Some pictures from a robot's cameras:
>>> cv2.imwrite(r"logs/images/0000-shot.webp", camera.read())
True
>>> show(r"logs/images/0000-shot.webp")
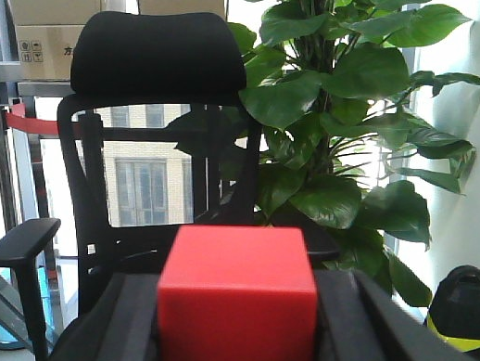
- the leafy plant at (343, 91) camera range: 1093 millimetres
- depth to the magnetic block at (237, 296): 84 millimetres
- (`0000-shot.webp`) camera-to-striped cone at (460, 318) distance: 958 millimetres
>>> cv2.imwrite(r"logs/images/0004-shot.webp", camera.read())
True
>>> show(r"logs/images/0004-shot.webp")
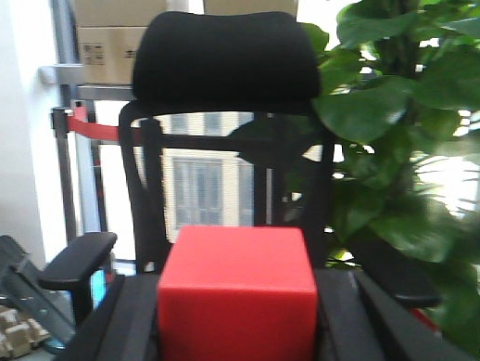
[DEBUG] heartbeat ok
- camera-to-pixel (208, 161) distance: 1040 millimetres
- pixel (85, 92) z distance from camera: 1315 millimetres
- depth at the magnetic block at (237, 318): 86 millimetres
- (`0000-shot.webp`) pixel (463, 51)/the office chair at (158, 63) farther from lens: Pixel (463, 51)
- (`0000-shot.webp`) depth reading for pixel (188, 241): 99 millimetres
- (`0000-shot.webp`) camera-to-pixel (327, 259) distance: 811 millimetres
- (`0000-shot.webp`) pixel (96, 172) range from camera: 1114 millimetres
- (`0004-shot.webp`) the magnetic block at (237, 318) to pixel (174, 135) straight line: 958 millimetres
